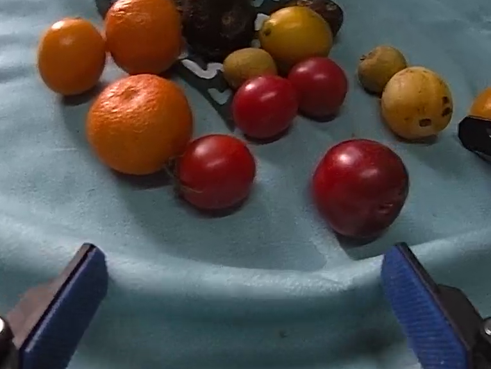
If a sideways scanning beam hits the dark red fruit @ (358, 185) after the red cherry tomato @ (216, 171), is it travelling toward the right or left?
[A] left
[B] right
[B] right
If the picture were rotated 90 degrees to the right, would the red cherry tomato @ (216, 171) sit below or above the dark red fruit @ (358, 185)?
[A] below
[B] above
[B] above
